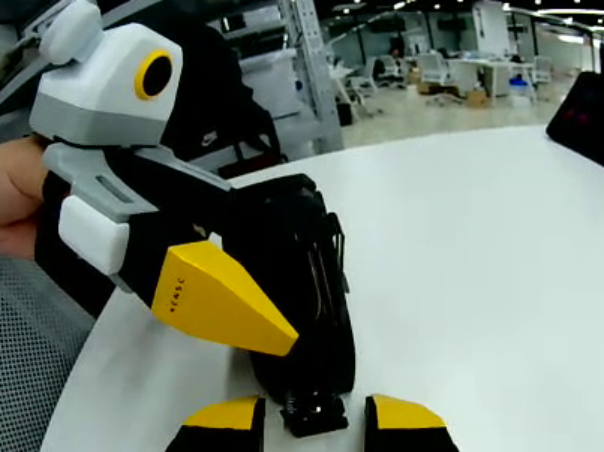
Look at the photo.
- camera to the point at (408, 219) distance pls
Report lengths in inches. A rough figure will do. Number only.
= 10
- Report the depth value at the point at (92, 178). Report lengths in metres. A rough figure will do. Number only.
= 0.11
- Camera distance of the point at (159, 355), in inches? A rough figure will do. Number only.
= 7
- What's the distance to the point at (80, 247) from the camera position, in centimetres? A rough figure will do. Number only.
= 10
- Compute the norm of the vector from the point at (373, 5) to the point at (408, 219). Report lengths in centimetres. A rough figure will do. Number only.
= 607
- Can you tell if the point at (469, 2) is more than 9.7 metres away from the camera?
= No
